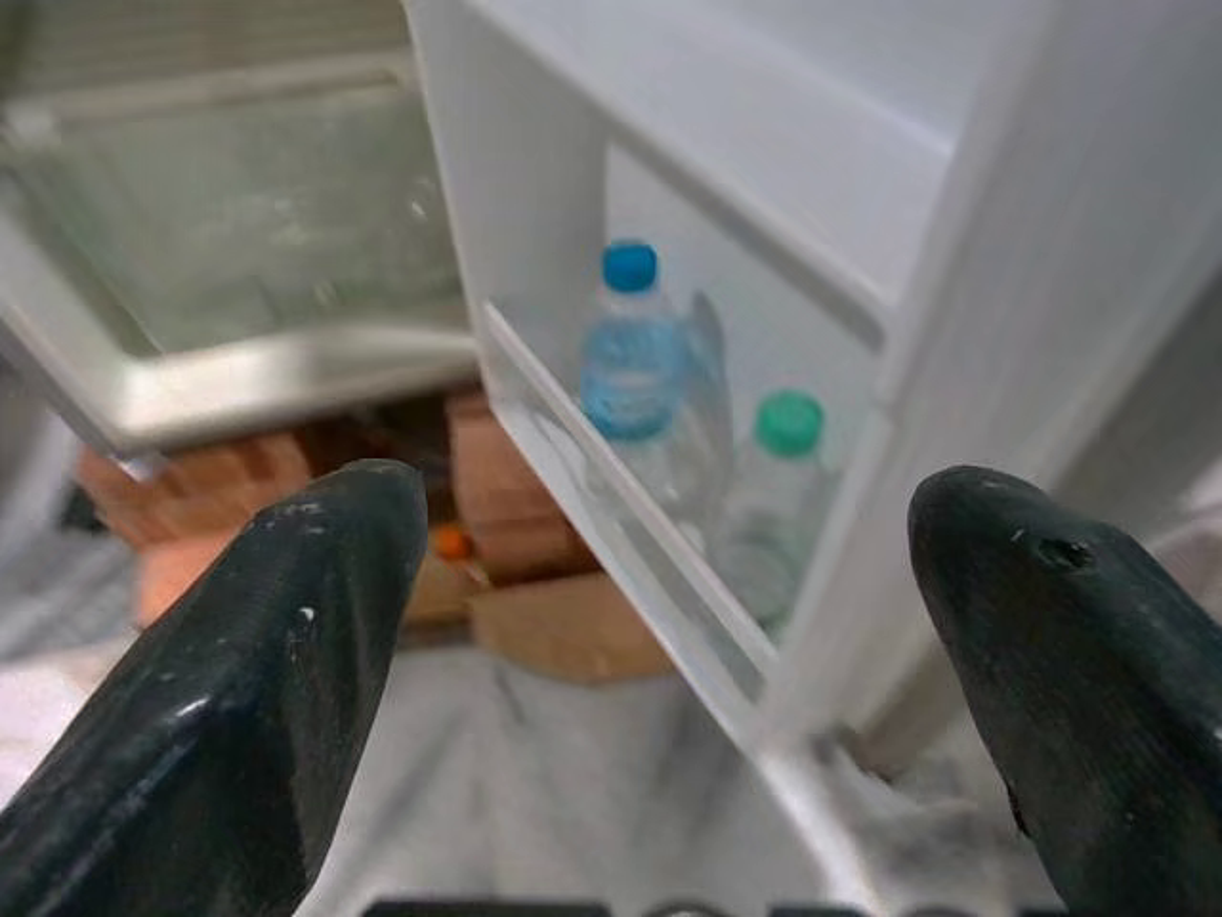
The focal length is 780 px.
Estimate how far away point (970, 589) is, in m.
0.086
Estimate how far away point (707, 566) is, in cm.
39.5
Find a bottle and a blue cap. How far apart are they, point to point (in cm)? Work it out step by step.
Bottle: at (634, 354), depth ~ 41.6 cm
Blue cap: at (631, 262), depth ~ 39.1 cm
Offset across the image ~ 4.3 cm
Depth offset = 41.6 - 39.1 = 2.5 cm
Total distance = sqrt(offset across the image**2 + depth offset**2) = sqrt(4.3**2 + 2.5**2) = 5.0 cm
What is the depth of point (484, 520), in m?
0.723
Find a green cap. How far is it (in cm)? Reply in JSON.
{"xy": [799, 415], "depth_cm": 37.9}
